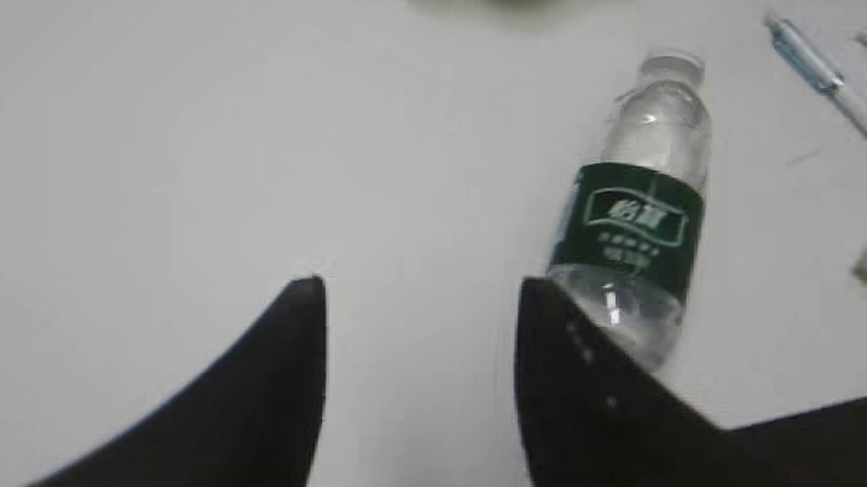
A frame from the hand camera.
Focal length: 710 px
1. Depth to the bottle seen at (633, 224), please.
Estimated at 31.3cm.
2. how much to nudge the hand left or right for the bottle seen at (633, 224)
Estimate: 9.7cm right.
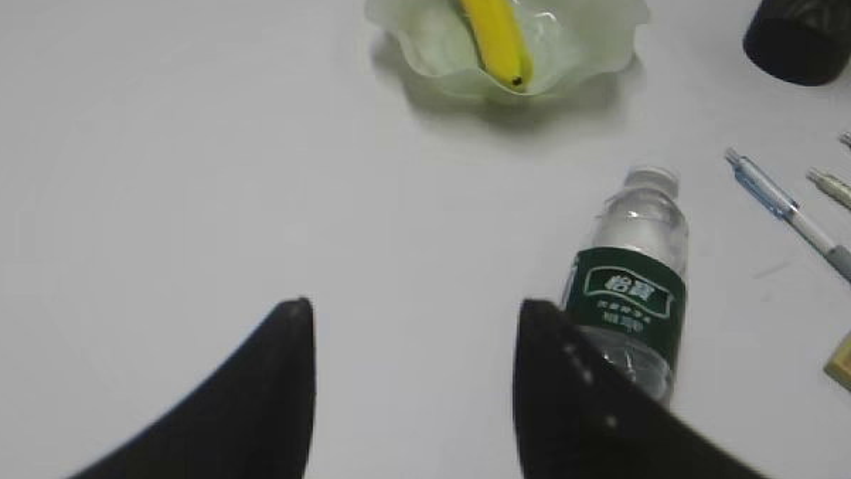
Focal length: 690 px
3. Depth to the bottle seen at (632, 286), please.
Estimated at 35.2cm.
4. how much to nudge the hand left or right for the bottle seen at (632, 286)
Estimate: 11.4cm right.
